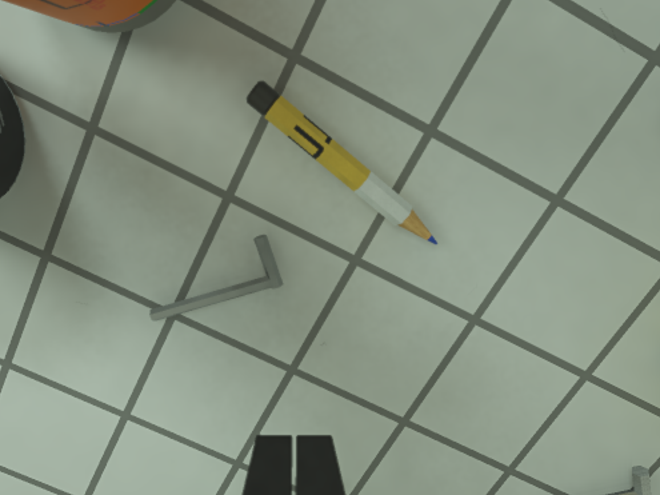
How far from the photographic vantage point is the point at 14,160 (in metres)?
0.17

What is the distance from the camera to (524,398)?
0.734 feet

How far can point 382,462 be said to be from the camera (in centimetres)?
23.0

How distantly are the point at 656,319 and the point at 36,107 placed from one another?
0.26 m

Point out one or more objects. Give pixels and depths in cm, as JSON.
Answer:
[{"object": "pencil", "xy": [335, 159], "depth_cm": 18.1}, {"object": "hex key", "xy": [228, 291], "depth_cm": 19.8}]

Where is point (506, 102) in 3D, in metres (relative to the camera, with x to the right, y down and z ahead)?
(0.064, -0.053, 0.187)

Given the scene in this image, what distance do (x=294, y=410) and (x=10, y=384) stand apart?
13.0cm

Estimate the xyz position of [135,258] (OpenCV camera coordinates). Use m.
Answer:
(-0.081, 0.005, 0.197)

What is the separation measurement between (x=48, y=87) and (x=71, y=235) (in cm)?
5.7

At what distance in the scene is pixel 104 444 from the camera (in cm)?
22.2

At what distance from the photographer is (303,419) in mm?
222

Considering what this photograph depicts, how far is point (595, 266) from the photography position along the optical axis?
20.7 cm

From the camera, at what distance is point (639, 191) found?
7.85 inches

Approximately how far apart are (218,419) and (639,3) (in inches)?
9.06

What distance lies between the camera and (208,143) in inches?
7.31
